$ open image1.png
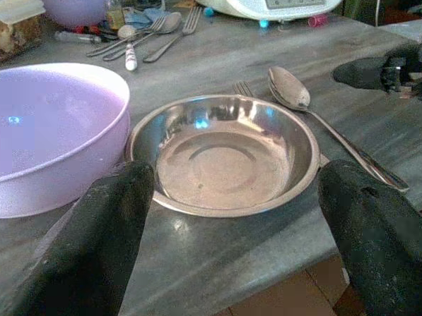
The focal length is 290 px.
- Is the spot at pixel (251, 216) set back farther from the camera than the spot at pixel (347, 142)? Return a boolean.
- false
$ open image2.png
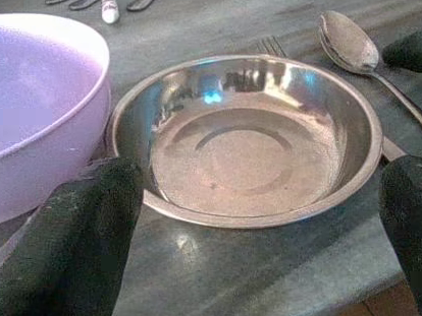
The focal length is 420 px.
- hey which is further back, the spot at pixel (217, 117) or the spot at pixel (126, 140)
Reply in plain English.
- the spot at pixel (217, 117)
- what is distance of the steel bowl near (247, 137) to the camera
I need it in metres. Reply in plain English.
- Maybe 0.248 m.
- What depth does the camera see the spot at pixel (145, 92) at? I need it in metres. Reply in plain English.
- I'd estimate 0.241 m.
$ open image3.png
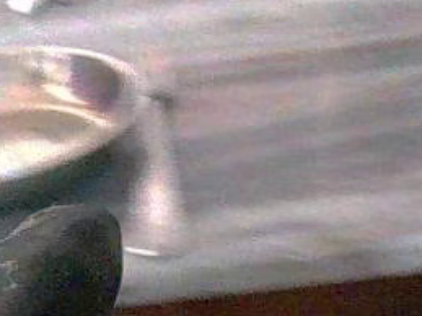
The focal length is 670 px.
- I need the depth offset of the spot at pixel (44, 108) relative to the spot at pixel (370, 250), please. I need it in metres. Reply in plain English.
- The gap is 0.101 m.
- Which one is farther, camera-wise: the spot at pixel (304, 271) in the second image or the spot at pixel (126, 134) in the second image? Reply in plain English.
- That would be the spot at pixel (126, 134) in the second image.
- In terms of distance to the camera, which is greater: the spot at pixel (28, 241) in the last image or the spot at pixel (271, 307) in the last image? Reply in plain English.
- The spot at pixel (271, 307) in the last image lies farther out.
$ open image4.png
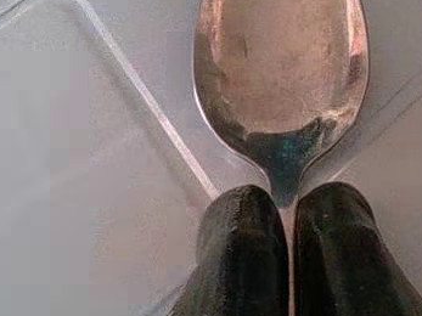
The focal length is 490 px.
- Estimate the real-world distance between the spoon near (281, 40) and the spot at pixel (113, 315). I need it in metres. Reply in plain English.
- Around 0.072 m.
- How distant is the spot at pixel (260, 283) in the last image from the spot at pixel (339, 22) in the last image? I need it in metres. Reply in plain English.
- Approximately 0.072 m.
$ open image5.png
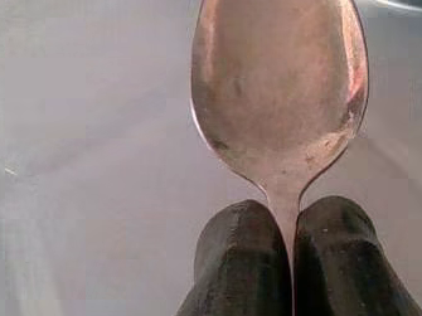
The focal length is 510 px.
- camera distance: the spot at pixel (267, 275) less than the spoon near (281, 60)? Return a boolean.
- true
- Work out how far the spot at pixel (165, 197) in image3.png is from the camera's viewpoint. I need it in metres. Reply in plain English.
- Its depth is about 0.283 m.
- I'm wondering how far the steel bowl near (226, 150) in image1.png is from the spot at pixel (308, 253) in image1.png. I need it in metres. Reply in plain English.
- Around 0.108 m, point to point.
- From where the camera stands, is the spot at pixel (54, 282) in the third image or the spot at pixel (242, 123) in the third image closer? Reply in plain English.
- Going with the spot at pixel (54, 282) in the third image.
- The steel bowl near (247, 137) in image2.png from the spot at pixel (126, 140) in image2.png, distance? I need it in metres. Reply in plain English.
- Estimated: 0.072 m.
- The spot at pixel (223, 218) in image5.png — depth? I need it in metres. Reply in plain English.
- 0.096 m, roughly.
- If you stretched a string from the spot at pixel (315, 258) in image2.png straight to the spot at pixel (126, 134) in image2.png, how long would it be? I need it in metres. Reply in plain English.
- I'd say 0.115 m.
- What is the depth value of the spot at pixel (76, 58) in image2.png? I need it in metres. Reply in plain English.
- It's roughly 0.233 m from the lens.
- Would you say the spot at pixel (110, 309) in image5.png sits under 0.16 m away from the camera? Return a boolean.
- true
